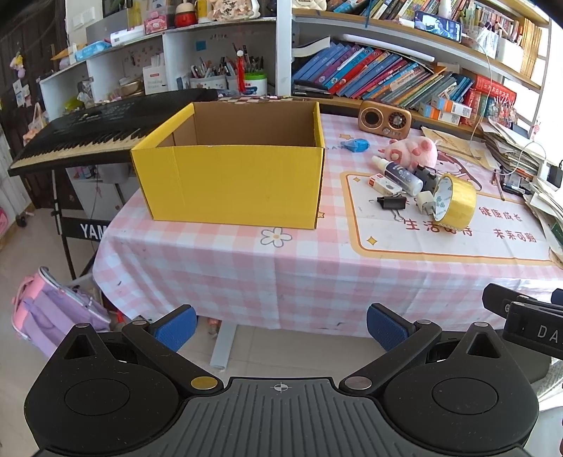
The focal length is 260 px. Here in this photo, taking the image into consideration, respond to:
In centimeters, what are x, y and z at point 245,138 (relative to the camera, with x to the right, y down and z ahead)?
(-7.2, -20.1, 47.5)

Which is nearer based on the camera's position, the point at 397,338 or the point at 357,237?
the point at 397,338

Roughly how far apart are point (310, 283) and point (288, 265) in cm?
4.2

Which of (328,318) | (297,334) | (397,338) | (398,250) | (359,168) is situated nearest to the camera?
(397,338)

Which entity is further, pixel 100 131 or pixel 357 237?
pixel 100 131

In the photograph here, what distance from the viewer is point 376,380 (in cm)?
6.0

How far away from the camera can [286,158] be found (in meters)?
0.277

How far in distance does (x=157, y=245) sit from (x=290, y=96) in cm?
63.2

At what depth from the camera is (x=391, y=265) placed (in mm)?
310

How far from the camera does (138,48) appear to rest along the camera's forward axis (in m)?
0.821

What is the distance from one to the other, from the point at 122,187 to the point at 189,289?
995 mm

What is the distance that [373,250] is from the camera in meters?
0.328

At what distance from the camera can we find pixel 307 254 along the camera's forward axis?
321 millimetres

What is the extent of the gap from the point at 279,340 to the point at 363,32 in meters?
1.223

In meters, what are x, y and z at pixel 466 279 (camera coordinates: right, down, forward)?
(0.259, 0.052, 0.303)

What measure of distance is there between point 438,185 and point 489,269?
0.161 m

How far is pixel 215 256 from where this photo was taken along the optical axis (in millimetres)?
334

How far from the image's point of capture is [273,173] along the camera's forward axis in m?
0.291

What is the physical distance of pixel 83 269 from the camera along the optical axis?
3.933ft

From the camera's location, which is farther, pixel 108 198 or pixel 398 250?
pixel 108 198

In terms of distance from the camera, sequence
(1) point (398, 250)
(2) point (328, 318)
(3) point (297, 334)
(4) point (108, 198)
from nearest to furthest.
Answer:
(1) point (398, 250)
(2) point (328, 318)
(3) point (297, 334)
(4) point (108, 198)

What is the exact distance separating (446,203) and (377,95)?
0.601m

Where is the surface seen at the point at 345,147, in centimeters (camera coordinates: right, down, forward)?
(14.0, -21.4, 54.9)
